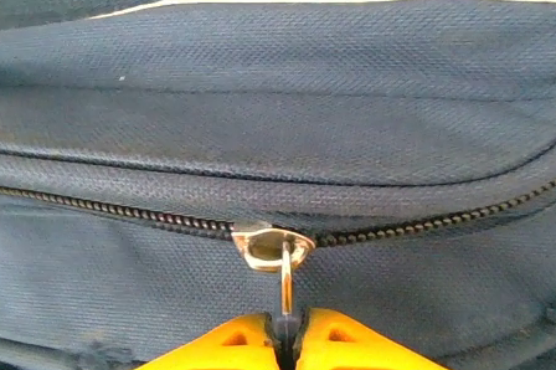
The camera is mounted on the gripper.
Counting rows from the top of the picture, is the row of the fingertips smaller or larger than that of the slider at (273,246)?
larger
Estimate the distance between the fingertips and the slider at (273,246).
1.9 centimetres
